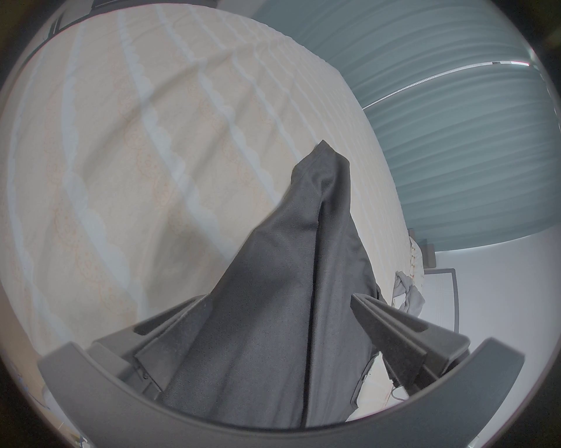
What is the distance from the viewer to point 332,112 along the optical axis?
0.345 m

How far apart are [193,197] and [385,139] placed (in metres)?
1.525

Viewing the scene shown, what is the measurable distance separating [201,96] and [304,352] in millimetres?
313

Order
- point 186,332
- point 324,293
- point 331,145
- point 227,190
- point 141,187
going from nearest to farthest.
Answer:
point 186,332
point 141,187
point 227,190
point 324,293
point 331,145

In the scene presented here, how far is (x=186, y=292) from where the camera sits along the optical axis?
0.314ft

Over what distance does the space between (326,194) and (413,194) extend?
153.7cm

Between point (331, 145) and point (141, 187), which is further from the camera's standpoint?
point (331, 145)

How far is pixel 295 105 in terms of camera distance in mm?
226

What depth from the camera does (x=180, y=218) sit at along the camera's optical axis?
4.01 inches

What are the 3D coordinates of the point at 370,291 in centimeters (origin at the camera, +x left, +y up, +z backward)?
(-19.9, -14.7, -28.2)

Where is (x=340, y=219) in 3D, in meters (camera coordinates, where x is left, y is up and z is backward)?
(-0.088, 0.006, -0.211)

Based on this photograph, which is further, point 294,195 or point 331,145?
point 331,145

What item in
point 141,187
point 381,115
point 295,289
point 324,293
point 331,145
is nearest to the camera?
point 141,187

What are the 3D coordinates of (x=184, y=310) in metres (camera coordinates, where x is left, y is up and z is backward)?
(0.051, -0.047, -0.066)

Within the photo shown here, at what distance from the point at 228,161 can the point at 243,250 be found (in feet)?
0.276

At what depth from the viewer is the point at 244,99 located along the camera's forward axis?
15.5 centimetres

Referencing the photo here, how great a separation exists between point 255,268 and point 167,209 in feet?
0.279

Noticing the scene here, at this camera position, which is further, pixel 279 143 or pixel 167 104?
pixel 279 143

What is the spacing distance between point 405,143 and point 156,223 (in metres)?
1.587

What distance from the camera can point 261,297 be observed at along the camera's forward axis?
126 millimetres

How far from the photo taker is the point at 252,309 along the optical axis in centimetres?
11.8

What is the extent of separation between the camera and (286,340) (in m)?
0.135

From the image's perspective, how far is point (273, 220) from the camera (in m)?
0.145
